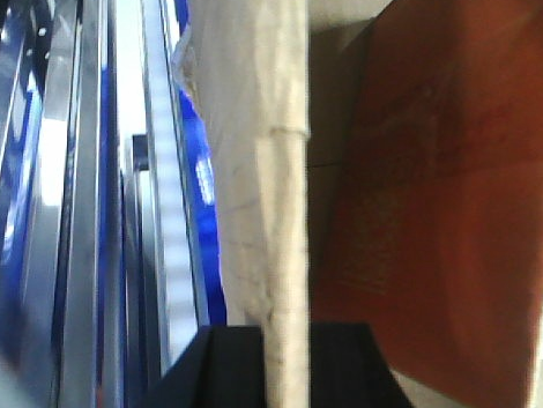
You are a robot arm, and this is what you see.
The distance between the lens and the reddish-brown panel located at (448, 154) is 226 millimeters.
In camera coordinates, the spot at (425, 290) has a depth of 217 millimeters.
Along the camera's viewing axis, the spot at (272, 262) is 83 millimeters out.
A string stretched from the spot at (341, 88) to the reddish-brown panel located at (448, 154) would measure 96 millimeters.
